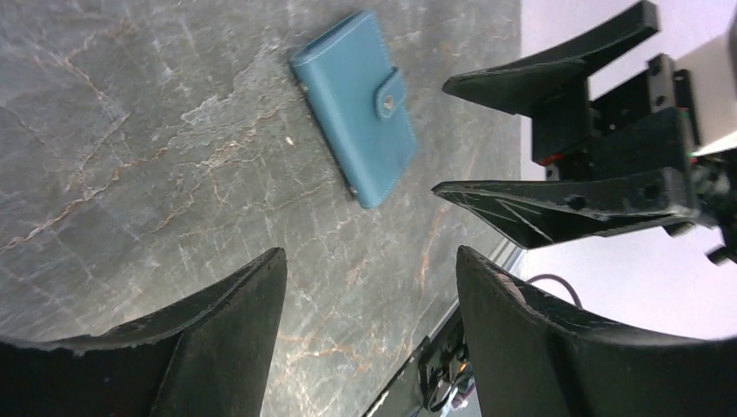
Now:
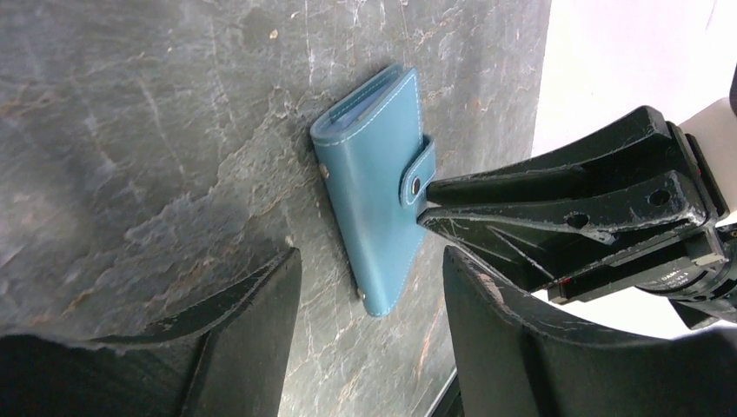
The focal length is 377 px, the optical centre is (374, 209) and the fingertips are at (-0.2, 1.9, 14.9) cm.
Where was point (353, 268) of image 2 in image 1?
[344, 172]
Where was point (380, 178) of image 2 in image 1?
[353, 96]
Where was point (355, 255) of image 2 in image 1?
[344, 162]
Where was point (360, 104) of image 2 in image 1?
[330, 39]
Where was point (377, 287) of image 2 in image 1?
[367, 188]
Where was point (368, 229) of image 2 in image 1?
[352, 140]
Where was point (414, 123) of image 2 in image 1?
[377, 55]
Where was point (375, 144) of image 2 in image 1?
[344, 66]
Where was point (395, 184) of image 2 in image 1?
[369, 103]
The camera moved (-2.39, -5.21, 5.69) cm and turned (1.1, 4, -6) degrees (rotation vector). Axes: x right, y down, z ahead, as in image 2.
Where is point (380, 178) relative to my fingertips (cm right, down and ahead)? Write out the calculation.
Same point in image 1: (353, 96)
Lens distortion: small
Corrected for the turn = (353, 96) rotated by (-1.1, -4, 6) degrees = (338, 100)
Shift in y = 100 - 178 = -78 px
Pixels from centre = 100 - 209 = -109 px
Depth = (focal length * move down - pixels from centre * move ahead) / shift = (377 * (-5.21) - (-109) * 5.69) / (-78) = (-1964.17 - (-620.21)) / (-78) = -1343.96 / (-78) = 17.2 cm
Right of the camera = (x - centre x) * depth / focal length = (380 - 374) * 17.2 / 377 = 0.3 cm
Down from the camera = (y - centre y) * depth / focal length = (178 - 209) * 17.2 / 377 = -1.4 cm
Offset = (right, down, depth) - fingertips = (0.3, -1.4, 17.2) - (-0.2, 1.9, 14.9) = (0.5, -3.3, 2.3) cm
Is that point where the fingertips would close? no
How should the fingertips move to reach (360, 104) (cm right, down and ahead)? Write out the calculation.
Same point in image 1: (330, 39)
Lens distortion: small
Corrected for the turn = (330, 39) rotated by (-1.1, -4, 6) degrees = (321, 41)
Shift in y = 41 - 104 = -63 px
Pixels from centre = 41 - 209 = -168 px
Depth = (focal length * move down - pixels from centre * move ahead) / shift = (377 * (-5.21) - (-168) * 5.69) / (-63) = (-1964.17 - (-955.92)) / (-63) = -1008.25 / (-63) = 16.0 cm
Right of the camera = (x - centre x) * depth / focal length = (360 - 374) * 16.0 / 377 = -0.6 cm
Down from the camera = (y - centre y) * depth / focal length = (104 - 209) * 16.0 / 377 = -4.5 cm
Offset = (right, down, depth) - fingertips = (-0.6, -4.5, 16.0) - (-0.2, 1.9, 14.9) = (-0.4, -6.4, 1.1) cm
Is that point where the fingertips would close? no
